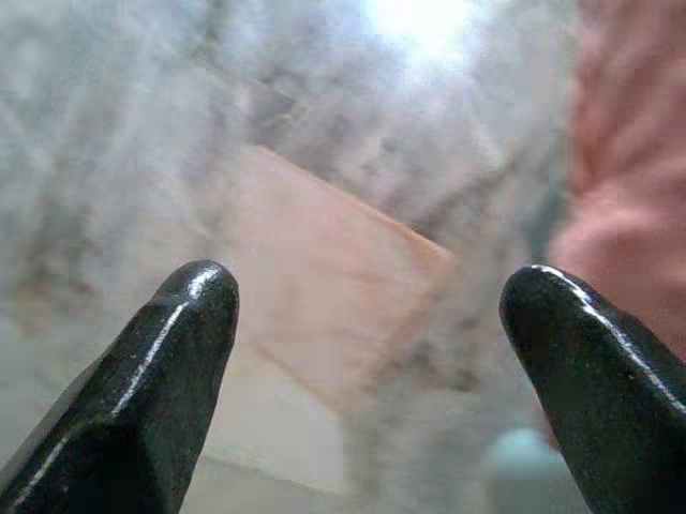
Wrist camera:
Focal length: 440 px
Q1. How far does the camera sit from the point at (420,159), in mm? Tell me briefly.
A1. The distance between the lens and the point at (420,159) is 549 mm.

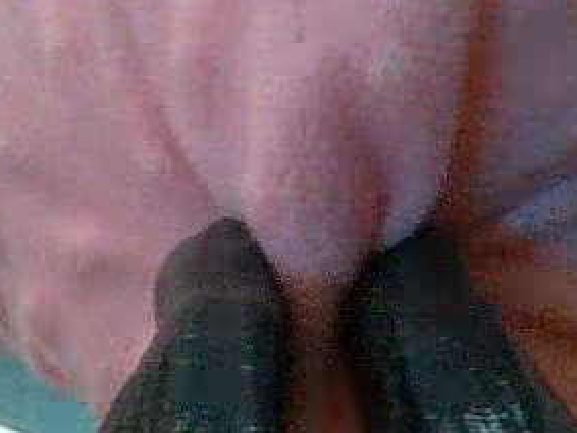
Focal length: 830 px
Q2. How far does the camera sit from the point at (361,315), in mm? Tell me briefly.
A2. The distance between the lens and the point at (361,315) is 84 mm.

